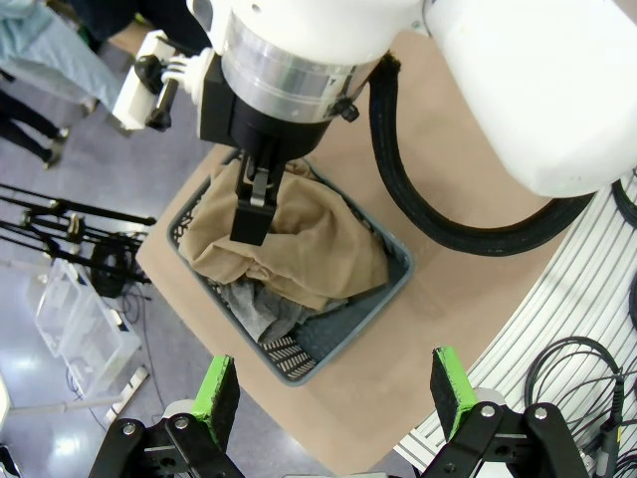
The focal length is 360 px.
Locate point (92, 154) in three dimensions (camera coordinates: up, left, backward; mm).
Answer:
(587, 1530, -2059)

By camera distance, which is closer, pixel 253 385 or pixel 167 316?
pixel 253 385

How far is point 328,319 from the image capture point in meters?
0.546

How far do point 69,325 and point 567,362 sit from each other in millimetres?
2297

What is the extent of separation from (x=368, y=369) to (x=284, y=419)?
0.547ft

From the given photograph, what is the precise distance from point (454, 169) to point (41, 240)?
4.330 ft

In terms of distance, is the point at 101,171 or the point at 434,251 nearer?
the point at 434,251

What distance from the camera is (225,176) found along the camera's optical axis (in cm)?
42.8

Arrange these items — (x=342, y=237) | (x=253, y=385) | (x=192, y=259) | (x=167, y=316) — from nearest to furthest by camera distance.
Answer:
(x=192, y=259), (x=342, y=237), (x=253, y=385), (x=167, y=316)

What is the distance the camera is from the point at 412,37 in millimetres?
589

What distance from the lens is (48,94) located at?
2.458m

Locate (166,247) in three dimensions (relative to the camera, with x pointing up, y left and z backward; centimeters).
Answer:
(-1.1, 29.7, -66.4)

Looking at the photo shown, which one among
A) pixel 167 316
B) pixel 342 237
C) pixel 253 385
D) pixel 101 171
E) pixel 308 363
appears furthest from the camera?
pixel 101 171

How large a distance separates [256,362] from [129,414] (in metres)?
1.596

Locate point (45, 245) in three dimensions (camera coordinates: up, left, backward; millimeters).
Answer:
(-13, 1010, -1067)

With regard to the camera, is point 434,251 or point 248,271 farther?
point 434,251

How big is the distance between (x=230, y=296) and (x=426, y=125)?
1.325ft

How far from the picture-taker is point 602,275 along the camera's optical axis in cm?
54.8

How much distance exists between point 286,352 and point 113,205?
1.870 m

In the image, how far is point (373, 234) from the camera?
17.51 inches

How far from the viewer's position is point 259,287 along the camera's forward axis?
468mm

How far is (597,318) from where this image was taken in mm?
537

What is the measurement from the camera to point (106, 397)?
1516 mm
